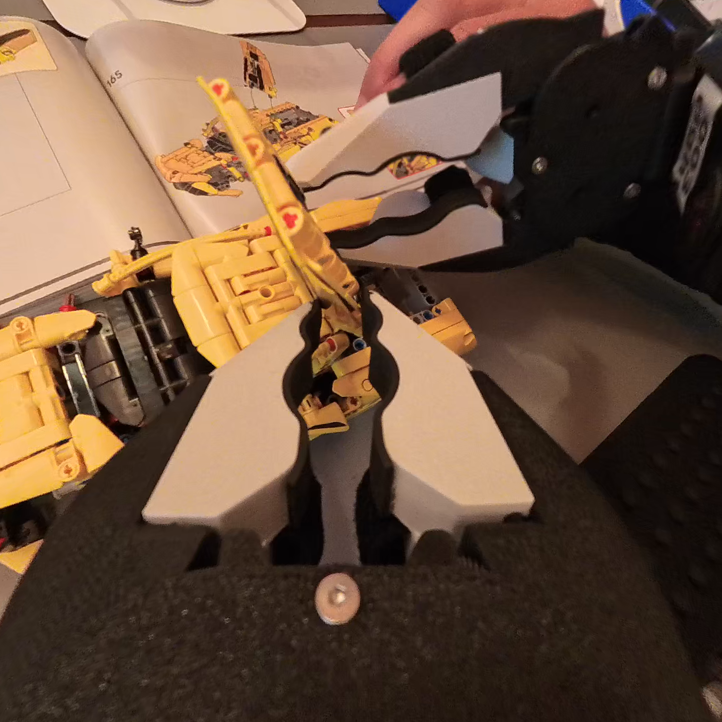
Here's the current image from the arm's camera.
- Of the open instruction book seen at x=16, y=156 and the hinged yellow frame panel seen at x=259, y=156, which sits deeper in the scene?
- The open instruction book.
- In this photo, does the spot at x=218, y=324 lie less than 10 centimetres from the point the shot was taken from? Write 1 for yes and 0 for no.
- 0
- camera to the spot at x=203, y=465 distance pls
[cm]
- Roughly 7 centimetres.
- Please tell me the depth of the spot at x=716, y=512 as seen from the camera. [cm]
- Roughly 25 centimetres.
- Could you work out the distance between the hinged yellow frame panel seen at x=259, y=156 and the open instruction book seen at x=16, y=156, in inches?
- Roughly 8 inches.
